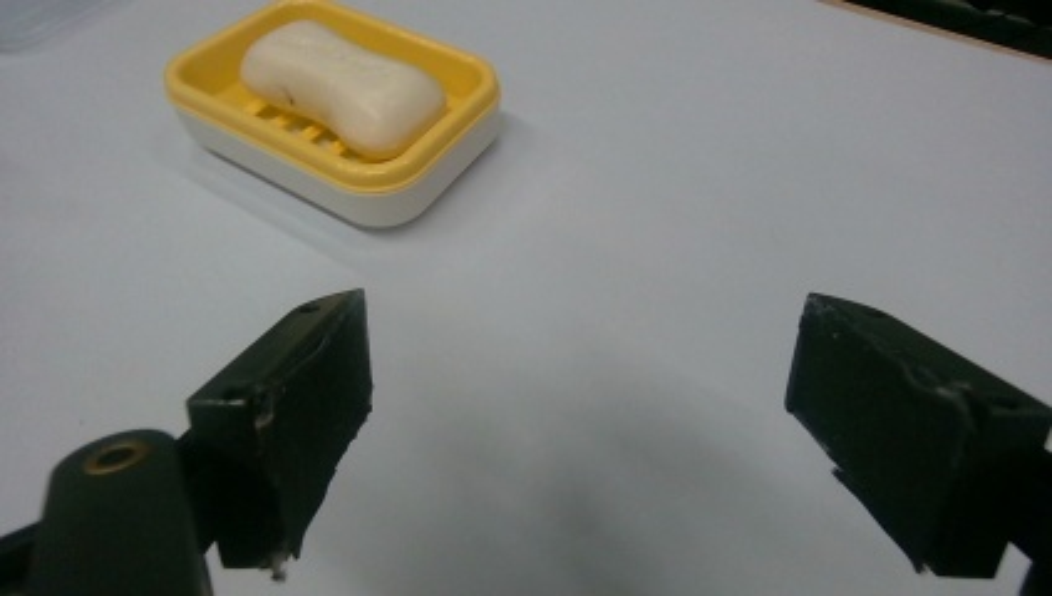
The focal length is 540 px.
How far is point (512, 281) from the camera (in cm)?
21.9
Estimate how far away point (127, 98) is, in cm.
27.2
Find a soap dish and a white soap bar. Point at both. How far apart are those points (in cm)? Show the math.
Soap dish: pixel (370, 192), depth: about 20.2 cm
White soap bar: pixel (356, 90), depth: about 21.8 cm
Difference across the image: about 4.6 cm
Depth difference = 21.8 - 20.2 = 1.6 cm
Distance = sqrt(difference across the image^2 + depth difference^2) = sqrt(4.6^2 + 1.6^2) = 4.9 cm
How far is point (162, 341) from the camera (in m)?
0.195
